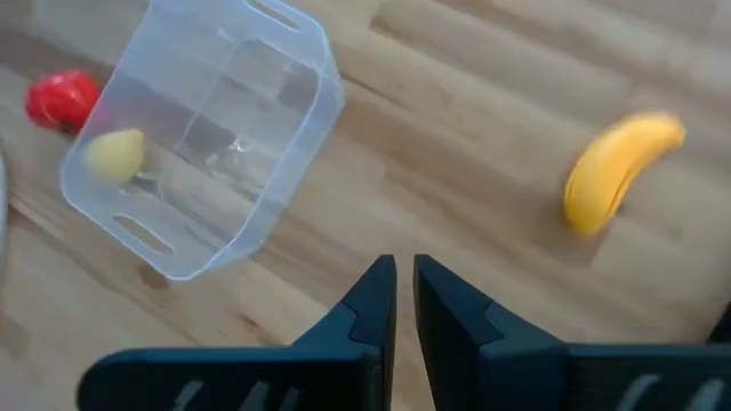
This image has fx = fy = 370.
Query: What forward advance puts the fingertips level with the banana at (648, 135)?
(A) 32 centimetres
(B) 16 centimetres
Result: (B)
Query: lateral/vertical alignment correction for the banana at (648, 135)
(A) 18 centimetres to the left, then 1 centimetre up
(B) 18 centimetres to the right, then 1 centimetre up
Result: (B)
